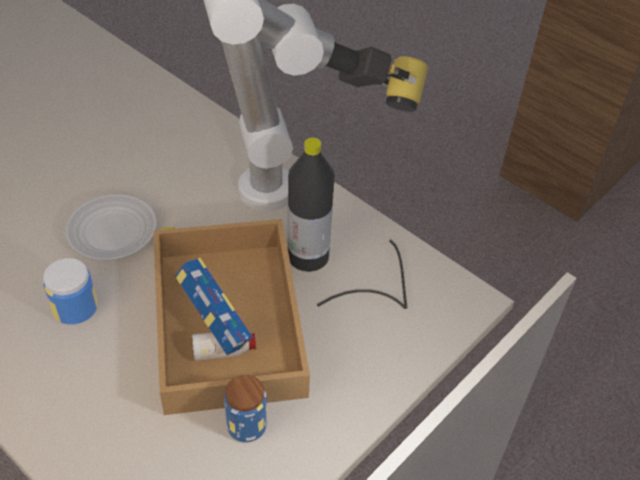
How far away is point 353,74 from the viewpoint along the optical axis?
5.439ft

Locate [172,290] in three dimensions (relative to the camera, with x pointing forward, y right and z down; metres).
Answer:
(1.664, -0.294, 0.101)

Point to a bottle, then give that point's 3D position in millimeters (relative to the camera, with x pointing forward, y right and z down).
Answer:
[310,209], at (1577, -18, -58)

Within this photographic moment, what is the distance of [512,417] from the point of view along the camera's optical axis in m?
1.846

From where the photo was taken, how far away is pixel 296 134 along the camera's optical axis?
130.74 inches

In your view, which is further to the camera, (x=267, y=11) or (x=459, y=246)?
(x=459, y=246)

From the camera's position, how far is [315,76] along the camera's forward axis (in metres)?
3.579

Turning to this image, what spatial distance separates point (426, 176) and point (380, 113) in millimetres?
401

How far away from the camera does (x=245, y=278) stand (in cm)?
169.2

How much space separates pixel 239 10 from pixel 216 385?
0.650 meters

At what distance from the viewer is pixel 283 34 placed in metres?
1.545

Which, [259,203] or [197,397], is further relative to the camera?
[259,203]

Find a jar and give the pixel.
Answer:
(70, 291)

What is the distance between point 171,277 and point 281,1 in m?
2.578

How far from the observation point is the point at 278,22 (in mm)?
1530

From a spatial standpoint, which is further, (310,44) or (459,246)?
(459,246)

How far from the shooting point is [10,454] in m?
1.420

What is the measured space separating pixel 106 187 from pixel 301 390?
2.267 ft

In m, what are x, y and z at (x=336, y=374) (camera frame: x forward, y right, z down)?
(1.550, 0.031, 0.250)
